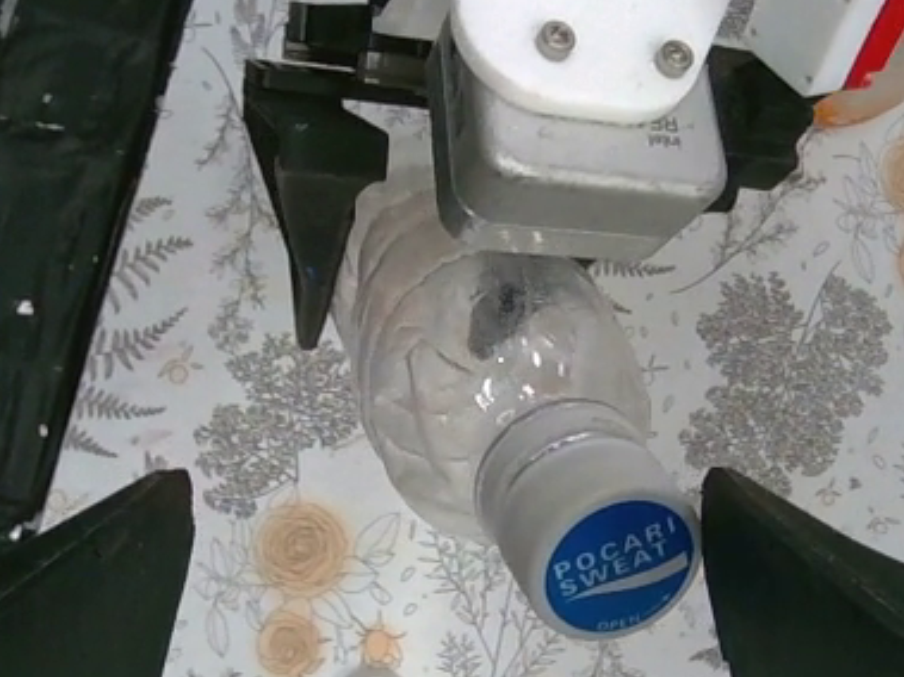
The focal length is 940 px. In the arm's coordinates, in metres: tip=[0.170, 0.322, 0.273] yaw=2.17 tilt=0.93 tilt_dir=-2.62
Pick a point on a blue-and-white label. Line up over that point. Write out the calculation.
Blue-and-white label: at (623, 563)
Where the gripper would land: (426, 479)
Gap right in the image ~ 0.027 m
Gap up in the image ~ -0.010 m
Image right, in the arm's axes = (cos(yaw), sin(yaw)) = (cos(2.17), sin(2.17)) = (-0.564, 0.826)
Image up, in the arm's axes = (-sin(yaw), cos(yaw)) = (-0.826, -0.564)
Move = gap right * image right + gap up * image up = 0.027 * (-0.564, 0.826) + (-0.010) * (-0.826, -0.564) = (-0.007, 0.028) m
Target = tip + move = (0.170, 0.322) + (-0.007, 0.028) = (0.163, 0.350) m
Length of the move = sqrt((-0.007)**2 + 0.028**2) = 0.029 m
Lined up to begin with (within 0.02 m)? 0.029 >= 0.02, so no
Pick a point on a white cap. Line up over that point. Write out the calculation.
White cap: at (590, 523)
Where the gripper would land: (426, 479)
Gap right in the image ~ 0.021 m
Gap up in the image ~ -0.003 m
Image right, in the arm's axes = (cos(yaw), sin(yaw)) = (cos(2.17), sin(2.17)) = (-0.564, 0.826)
Image up, in the arm's axes = (-sin(yaw), cos(yaw)) = (-0.826, -0.564)
Move = gap right * image right + gap up * image up = 0.021 * (-0.564, 0.826) + (-0.003) * (-0.826, -0.564) = (-0.009, 0.019) m
Target = tip + move = (0.170, 0.322) + (-0.009, 0.019) = (0.161, 0.341) m
Length of the move = sqrt((-0.009)**2 + 0.019**2) = 0.021 m
Lined up to begin with (within 0.02 m)? 0.021 >= 0.02, so no
